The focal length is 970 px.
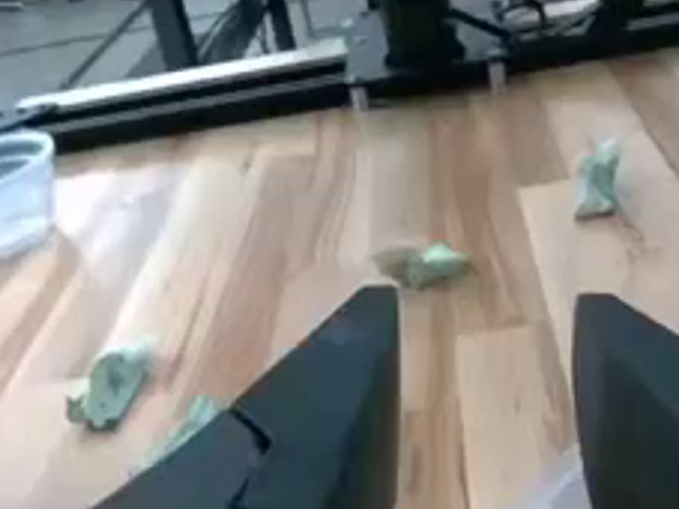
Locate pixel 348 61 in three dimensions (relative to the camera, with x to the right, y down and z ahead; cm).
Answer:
(0.8, -15.4, 76.3)

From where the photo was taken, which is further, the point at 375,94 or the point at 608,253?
the point at 375,94

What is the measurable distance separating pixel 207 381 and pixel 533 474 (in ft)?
0.547

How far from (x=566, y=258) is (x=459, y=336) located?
7.8cm

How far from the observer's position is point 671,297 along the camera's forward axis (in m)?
0.434

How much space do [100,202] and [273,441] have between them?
2.072 ft

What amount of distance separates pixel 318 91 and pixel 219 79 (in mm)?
105

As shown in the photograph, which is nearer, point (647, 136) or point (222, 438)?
point (222, 438)

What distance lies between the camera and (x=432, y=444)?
0.386 metres

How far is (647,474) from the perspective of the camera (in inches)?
3.19

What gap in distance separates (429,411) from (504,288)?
0.093 metres

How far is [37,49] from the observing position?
4163 millimetres

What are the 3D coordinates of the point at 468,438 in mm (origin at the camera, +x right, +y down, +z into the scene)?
(51, 72, 385)

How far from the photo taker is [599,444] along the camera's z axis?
94 mm

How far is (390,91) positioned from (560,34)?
137 mm

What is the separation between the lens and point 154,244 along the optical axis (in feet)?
1.980

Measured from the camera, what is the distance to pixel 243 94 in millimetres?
778

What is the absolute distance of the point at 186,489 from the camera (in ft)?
0.218

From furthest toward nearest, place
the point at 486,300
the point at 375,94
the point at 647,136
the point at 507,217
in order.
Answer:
the point at 375,94 → the point at 647,136 → the point at 507,217 → the point at 486,300

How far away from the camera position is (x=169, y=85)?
82.5 centimetres

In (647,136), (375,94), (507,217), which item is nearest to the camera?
(507,217)

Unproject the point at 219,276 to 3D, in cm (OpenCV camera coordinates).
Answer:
(-6.5, 1.1, 54.6)
